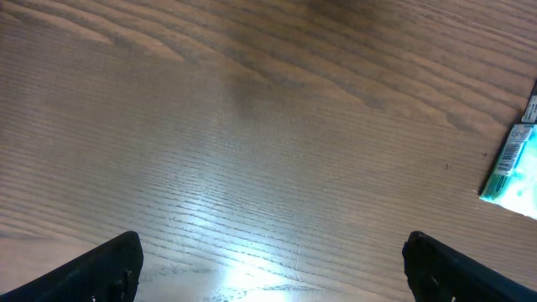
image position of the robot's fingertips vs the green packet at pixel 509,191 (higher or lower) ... lower
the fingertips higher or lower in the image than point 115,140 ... lower
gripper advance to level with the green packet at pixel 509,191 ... 4.9 in
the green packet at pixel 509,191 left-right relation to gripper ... right
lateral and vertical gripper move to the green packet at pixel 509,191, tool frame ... right: 8.2 in / down: 2.4 in
